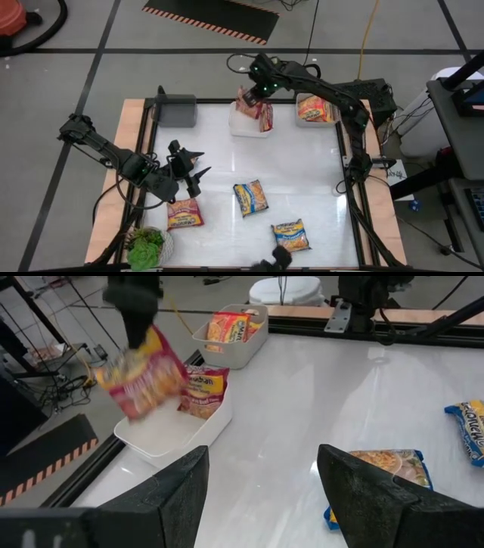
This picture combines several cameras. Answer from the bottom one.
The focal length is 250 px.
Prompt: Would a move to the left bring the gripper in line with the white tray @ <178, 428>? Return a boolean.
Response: true

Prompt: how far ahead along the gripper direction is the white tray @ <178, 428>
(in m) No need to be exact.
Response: 0.37 m

